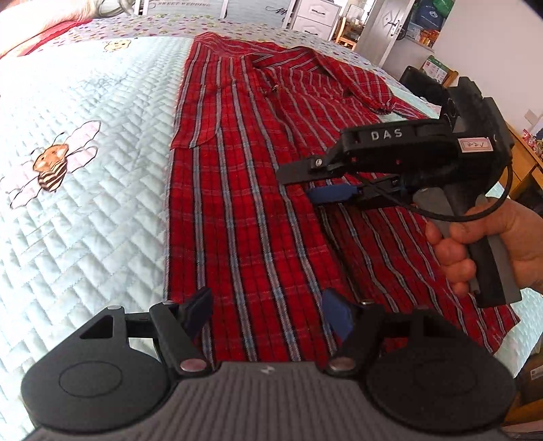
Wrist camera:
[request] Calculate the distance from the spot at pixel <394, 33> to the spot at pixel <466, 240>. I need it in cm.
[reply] ~276.8 cm
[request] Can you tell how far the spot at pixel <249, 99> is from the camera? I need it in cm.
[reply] ~32.9 cm
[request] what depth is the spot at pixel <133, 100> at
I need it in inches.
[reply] ~11.6 in
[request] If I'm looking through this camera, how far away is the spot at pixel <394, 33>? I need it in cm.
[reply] ~171.9 cm
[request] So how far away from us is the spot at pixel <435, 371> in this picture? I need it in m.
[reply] ~0.049 m
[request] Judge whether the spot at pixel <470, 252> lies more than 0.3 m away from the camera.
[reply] Nope
